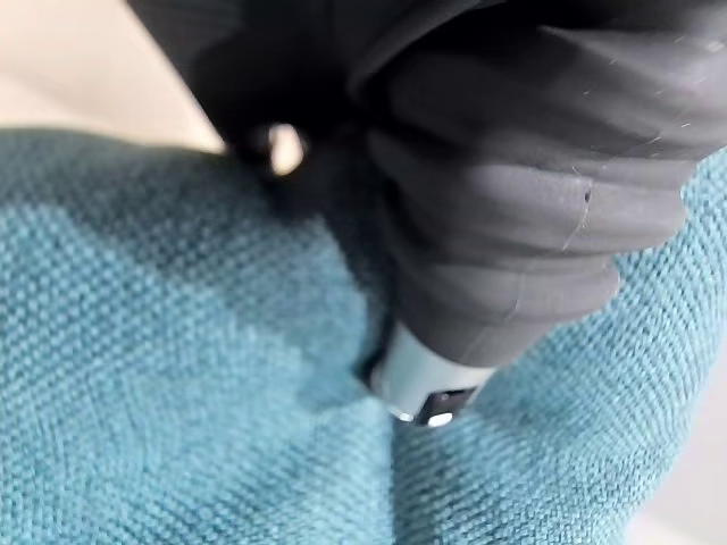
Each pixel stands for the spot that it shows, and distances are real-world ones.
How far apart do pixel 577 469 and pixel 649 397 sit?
2.4 cm

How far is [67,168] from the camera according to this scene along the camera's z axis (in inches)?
2.88

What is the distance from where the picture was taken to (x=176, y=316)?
0.08 m

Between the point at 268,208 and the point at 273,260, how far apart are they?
11 mm

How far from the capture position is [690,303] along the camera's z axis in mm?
76

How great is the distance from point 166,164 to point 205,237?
0.02 metres

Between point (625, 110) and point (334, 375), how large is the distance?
0.246ft

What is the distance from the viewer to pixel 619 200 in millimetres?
54

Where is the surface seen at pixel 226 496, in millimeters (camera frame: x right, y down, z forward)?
(-36, 51, 89)

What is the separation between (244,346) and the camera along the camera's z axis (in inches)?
3.19

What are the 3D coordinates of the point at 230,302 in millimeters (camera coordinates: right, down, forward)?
(-31, 2, 77)

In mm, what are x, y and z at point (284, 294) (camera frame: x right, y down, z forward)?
(-19, 0, 79)

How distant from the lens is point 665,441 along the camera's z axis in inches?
3.36

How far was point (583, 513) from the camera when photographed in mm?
86

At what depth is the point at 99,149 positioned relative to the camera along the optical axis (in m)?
0.08

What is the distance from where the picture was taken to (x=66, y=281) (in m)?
0.07

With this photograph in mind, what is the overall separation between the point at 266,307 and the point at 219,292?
0.01 metres
